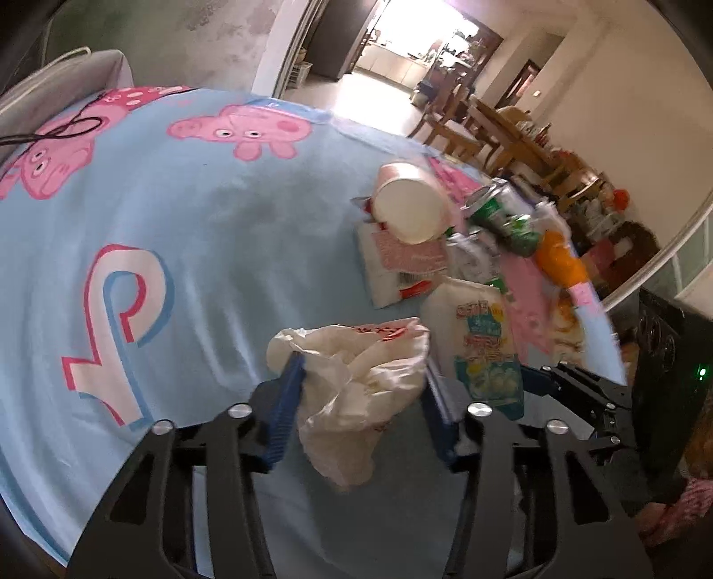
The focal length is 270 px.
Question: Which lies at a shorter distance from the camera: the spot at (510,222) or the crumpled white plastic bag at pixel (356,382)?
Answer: The crumpled white plastic bag at pixel (356,382)

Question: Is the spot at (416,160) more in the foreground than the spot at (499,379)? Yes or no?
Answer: No

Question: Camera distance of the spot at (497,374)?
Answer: 14.6 cm

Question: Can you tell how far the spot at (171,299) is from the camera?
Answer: 13.1 cm

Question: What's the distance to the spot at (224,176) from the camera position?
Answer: 20.0 cm

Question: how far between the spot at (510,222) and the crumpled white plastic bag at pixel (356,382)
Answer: 27.6 cm

